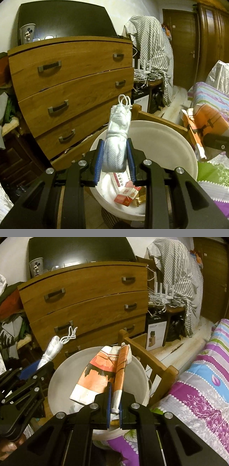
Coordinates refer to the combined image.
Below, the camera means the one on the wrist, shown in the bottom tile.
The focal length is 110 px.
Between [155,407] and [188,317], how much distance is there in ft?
3.749

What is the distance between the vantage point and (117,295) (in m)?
0.588

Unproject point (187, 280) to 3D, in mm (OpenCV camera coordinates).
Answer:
(828, -823, 812)

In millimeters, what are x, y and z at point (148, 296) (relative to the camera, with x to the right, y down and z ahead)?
(250, -413, 709)

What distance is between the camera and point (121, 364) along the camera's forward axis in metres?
0.110

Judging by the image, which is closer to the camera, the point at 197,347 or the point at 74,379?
the point at 74,379

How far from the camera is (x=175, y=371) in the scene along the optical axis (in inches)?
9.15

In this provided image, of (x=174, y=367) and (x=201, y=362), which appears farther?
(x=201, y=362)

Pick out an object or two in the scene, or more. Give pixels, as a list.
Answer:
- patterned bedspread (211, 377)

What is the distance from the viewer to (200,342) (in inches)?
44.89

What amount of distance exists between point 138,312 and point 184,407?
27.82 inches

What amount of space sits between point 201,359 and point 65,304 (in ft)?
2.121

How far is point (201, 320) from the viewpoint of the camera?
165.0cm

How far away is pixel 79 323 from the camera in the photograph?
0.568 metres

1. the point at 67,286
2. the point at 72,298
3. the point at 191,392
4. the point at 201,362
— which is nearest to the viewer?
the point at 191,392

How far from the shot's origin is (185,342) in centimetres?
116.4

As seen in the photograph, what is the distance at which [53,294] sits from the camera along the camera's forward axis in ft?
1.305

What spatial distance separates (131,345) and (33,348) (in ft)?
1.910
